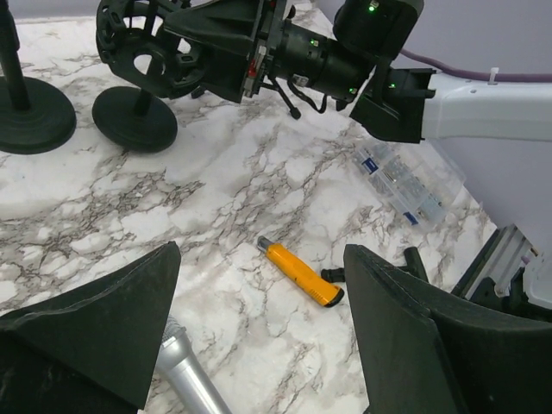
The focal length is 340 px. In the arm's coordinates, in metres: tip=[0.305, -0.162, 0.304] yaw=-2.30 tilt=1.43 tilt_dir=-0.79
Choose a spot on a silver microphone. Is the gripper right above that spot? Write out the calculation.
Silver microphone: at (177, 366)
Where the gripper would land: (174, 342)
Error right in the image ≈ 0.007 m
Error up in the image ≈ -0.021 m
Image right, in the arm's axes = (cos(yaw), sin(yaw)) = (cos(-2.30), sin(-2.30)) = (-0.666, -0.746)
Image up, in the arm's axes = (-sin(yaw), cos(yaw)) = (0.746, -0.666)
Move = error right · image right + error up · image up = 0.007 · (-0.666, -0.746) + (-0.021) · (0.746, -0.666) = (-0.020, 0.009) m
New position = tip + move = (0.305, -0.162) + (-0.020, 0.009) = (0.285, -0.153) m
Length of the move = √((-0.020)² + 0.009²) = 0.022 m
Lined up (within 0.02 m)? 0.022 ≥ 0.02, so no
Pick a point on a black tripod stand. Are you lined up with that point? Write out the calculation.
Black tripod stand: at (37, 114)
Where the gripper would land: (174, 342)
Error right in the image ≈ -0.201 m
Error up in the image ≈ 0.251 m
Image right, in the arm's axes = (cos(yaw), sin(yaw)) = (cos(-2.30), sin(-2.30)) = (-0.666, -0.746)
Image up, in the arm's axes = (-sin(yaw), cos(yaw)) = (0.746, -0.666)
Move = error right · image right + error up · image up = -0.201 · (-0.666, -0.746) + 0.251 · (0.746, -0.666) = (0.321, -0.017) m
New position = tip + move = (0.305, -0.162) + (0.321, -0.017) = (0.626, -0.179) m
Length of the move = √(0.321² + (-0.017)²) = 0.321 m
Lined up (within 0.02 m)? 0.321 ≥ 0.02, so no
